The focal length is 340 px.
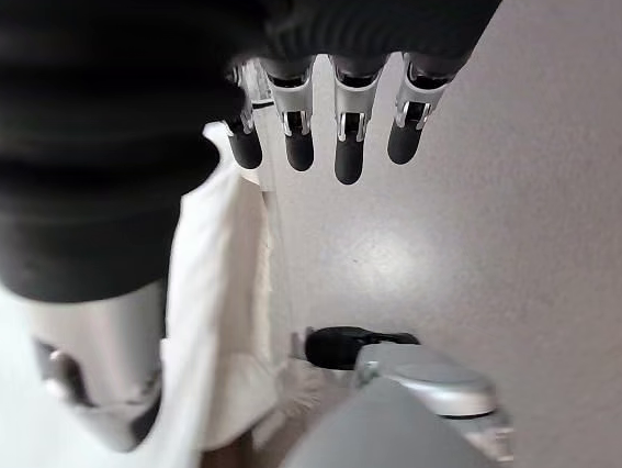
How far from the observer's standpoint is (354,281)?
617 millimetres

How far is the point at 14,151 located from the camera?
5.7cm

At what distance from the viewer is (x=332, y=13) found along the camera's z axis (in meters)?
0.07

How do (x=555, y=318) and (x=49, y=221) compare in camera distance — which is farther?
(x=555, y=318)

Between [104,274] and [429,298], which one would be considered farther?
[429,298]

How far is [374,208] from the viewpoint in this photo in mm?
631

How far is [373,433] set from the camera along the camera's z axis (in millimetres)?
137

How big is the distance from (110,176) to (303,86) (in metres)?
0.09

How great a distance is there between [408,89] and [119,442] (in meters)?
0.16

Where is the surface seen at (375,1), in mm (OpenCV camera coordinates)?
(11, -41, 65)

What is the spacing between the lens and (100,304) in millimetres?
84

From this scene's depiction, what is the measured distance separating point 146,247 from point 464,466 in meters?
0.13

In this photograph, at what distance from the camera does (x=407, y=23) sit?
0.07 metres

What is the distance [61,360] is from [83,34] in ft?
0.26

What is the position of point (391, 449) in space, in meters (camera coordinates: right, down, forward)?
(0.030, 0.081, 0.126)

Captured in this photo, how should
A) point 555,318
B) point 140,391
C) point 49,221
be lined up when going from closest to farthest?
point 49,221
point 140,391
point 555,318

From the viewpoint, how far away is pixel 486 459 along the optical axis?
0.13 meters

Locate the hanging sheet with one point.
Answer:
[223, 305]
